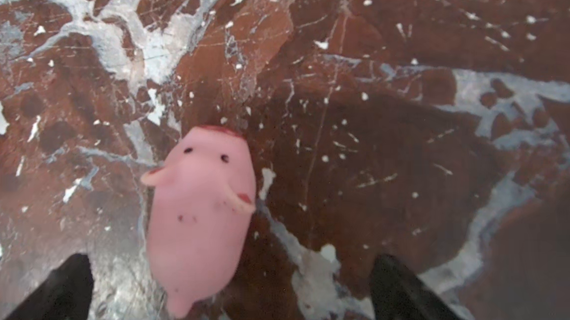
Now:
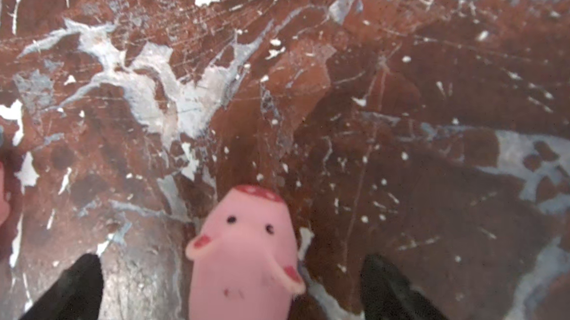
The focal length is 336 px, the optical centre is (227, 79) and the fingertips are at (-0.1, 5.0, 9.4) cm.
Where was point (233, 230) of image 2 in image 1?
[189, 159]
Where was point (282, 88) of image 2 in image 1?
[246, 33]
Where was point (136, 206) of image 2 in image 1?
[103, 151]
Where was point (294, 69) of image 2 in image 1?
[258, 15]
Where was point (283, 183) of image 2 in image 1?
[246, 126]
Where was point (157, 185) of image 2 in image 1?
[123, 131]
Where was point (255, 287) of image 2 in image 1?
[208, 211]
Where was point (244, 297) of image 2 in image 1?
[197, 222]
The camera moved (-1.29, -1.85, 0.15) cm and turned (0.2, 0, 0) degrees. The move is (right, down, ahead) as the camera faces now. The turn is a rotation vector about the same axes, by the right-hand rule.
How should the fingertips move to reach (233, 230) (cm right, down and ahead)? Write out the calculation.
Same point in image 1: (189, 159)
Lens distortion: small
Without the rotation = (189, 159) rotated by (-0.2, 0, 0) degrees = (189, 160)
Disparity in y = 160 - 230 = -70 px
Pixels from centre = 160 - 79 = 81 px
Depth = (focal length * move down - pixels from centre * move ahead) / disparity = (336 * (-1.85) - 81 * 0.15) / (-70) = (-621.6 - 12.15) / (-70) = -633.75 / (-70) = 9.1 cm
Right of the camera ~ 0.2 cm
Down from the camera ~ 3.8 cm
From the fingertips = (right, down, depth) - fingertips = (0.2, 3.8, 9.1) - (-0.1, 5.0, 9.4) = (0.3, -1.2, -0.3) cm
Between the fingers? maybe
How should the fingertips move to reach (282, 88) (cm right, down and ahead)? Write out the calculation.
Same point in image 1: (246, 33)
Lens distortion: small
Without the rotation = (246, 33) rotated by (-0.2, 0, 0) degrees = (246, 34)
Disparity in y = 34 - 88 = -54 px
Pixels from centre = 34 - 79 = -45 px
Depth = (focal length * move down - pixels from centre * move ahead) / disparity = (336 * (-1.85) - (-45) * 0.15) / (-54) = (-621.6 - (-6.75)) / (-54) = -614.85 / (-54) = 11.4 cm
Right of the camera = (x - centre x) * depth / focal length = (282 - 227) * 11.4 / 336 = 1.9 cm
Down from the camera = (y - centre y) * depth / focal length = (88 - 79) * 11.4 / 336 = 0.3 cm
From the fingertips = (right, down, depth) - fingertips = (1.9, 0.3, 11.4) - (-0.1, 5.0, 9.4) = (2.0, -4.7, 2.0) cm
Between the fingers? no
